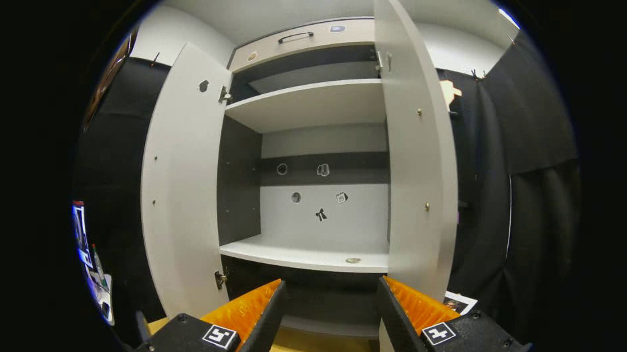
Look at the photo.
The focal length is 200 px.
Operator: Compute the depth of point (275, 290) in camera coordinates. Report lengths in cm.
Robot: Maybe 12.2 cm.
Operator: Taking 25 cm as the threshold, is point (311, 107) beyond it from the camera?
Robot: yes
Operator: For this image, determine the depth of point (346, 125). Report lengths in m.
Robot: It's roughly 0.665 m from the lens.
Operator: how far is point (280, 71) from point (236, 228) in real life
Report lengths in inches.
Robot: Looks like 22.9 in.
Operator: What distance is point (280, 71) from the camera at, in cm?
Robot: It's roughly 53.6 cm from the lens.
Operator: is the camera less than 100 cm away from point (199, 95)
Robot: yes
